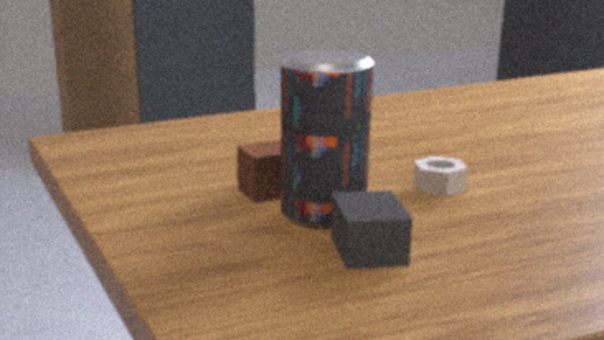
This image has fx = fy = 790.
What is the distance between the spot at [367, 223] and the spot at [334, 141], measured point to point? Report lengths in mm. 75
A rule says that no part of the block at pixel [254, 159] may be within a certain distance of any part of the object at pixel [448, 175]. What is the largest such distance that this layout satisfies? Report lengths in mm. 101
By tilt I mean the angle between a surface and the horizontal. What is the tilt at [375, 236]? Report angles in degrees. 90
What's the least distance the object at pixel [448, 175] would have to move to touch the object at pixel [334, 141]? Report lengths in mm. 65
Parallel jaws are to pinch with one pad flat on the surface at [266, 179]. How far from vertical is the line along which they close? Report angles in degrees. 90
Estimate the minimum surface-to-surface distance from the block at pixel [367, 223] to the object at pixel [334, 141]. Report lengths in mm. 9
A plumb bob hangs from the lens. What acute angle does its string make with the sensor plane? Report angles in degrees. 18
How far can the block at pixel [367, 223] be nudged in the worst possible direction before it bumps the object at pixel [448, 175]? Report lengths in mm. 96
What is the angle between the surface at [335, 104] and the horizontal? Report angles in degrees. 90
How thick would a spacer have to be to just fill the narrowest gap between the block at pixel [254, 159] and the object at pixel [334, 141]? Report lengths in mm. 13
